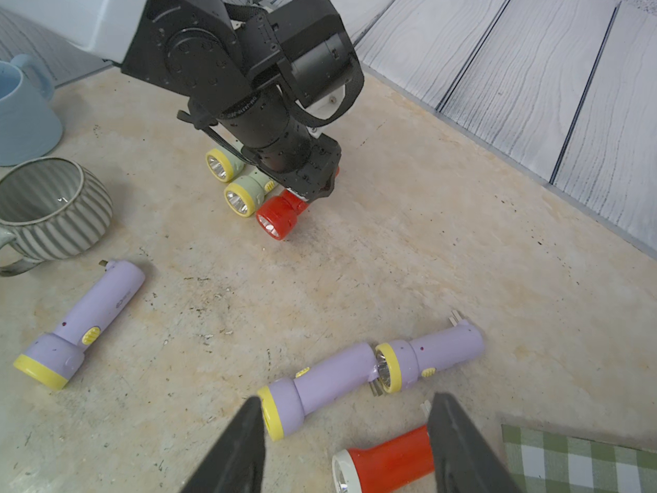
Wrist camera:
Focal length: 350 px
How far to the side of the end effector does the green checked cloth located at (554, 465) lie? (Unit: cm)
19.4 to the right

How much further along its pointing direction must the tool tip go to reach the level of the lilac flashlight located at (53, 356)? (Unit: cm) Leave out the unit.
15.8

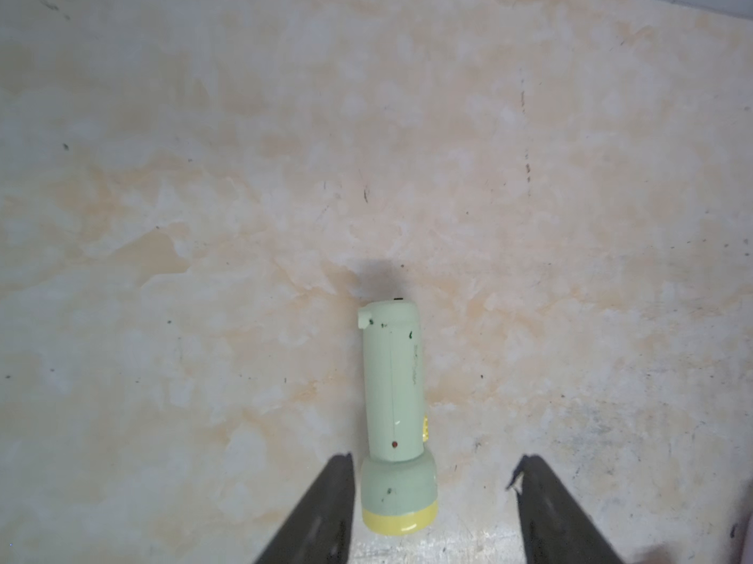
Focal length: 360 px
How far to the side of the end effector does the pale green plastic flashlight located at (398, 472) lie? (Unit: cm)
1.6 to the left

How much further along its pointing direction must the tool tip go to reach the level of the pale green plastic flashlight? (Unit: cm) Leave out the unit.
6.6

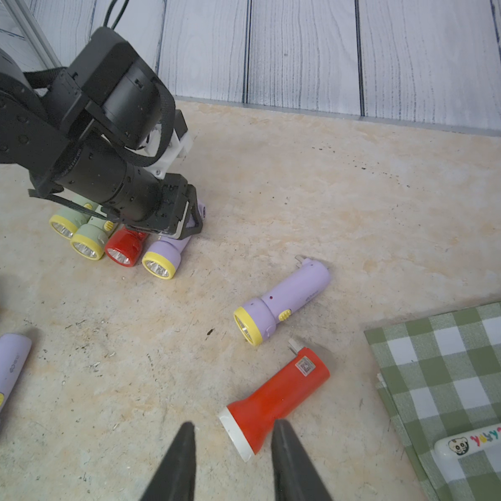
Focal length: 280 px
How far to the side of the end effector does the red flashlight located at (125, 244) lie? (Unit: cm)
15.5 to the left

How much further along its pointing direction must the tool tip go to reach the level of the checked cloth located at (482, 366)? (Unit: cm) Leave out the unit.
14.1

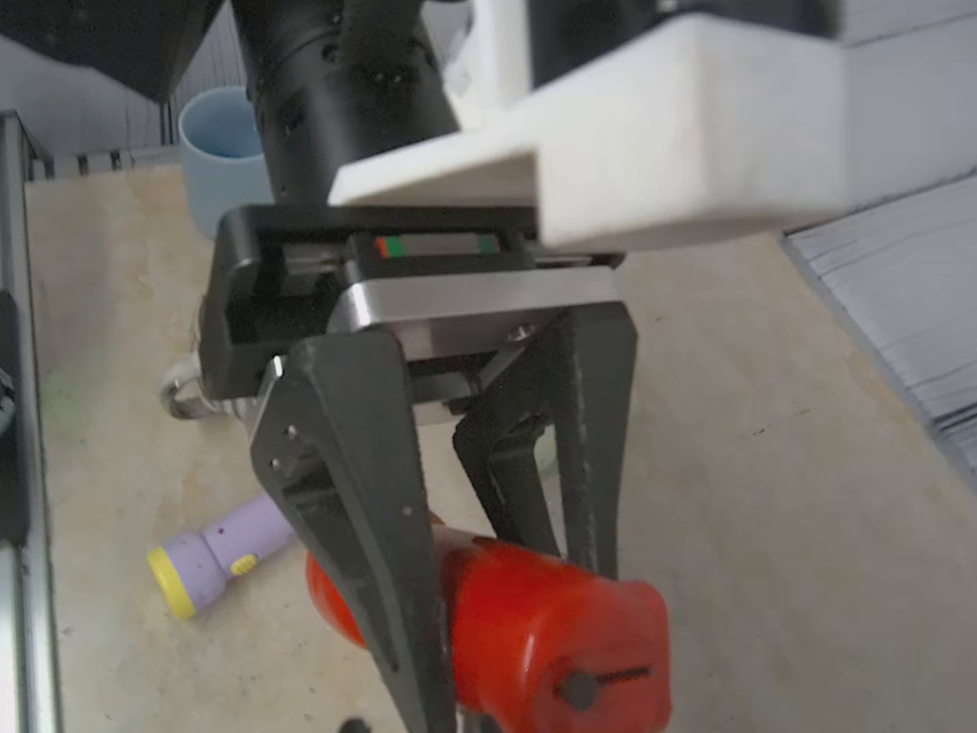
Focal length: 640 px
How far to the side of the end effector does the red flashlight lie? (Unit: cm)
2.3 to the right

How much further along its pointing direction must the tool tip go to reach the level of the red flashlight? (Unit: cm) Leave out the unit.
1.9

